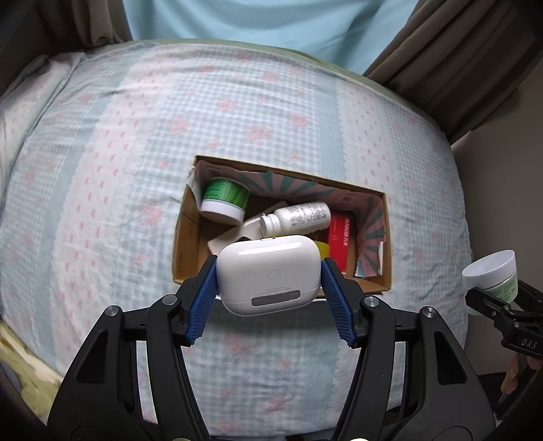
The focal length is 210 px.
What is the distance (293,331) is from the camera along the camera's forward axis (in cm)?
31.9

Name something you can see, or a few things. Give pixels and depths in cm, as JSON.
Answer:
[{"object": "earbud charging case", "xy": [269, 274], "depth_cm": 9.4}, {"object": "green-labelled jar", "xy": [224, 200], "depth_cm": 30.2}, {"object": "cardboard box", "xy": [190, 237], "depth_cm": 28.5}, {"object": "red carton", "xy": [342, 237], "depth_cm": 35.3}, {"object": "white pill bottle", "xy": [298, 217], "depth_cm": 31.7}]

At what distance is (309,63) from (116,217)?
66.3cm

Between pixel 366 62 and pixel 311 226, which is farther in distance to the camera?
pixel 366 62

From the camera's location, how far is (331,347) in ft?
1.047

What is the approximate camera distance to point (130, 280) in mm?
285

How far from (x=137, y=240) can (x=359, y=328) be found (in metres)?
0.363

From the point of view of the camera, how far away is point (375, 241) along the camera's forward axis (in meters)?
0.336

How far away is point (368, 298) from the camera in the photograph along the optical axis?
0.238 ft

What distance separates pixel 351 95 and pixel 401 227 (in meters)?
0.403

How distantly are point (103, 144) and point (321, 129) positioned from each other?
0.509m

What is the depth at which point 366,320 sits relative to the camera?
0.216 ft

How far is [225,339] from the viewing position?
292mm

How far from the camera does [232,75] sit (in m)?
0.453

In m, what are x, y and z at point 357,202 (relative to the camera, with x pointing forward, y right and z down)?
(0.362, 0.158, -0.014)

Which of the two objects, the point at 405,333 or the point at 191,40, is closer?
the point at 405,333

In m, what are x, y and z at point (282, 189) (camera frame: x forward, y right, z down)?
(0.343, 0.019, -0.034)

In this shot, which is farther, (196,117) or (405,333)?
(196,117)
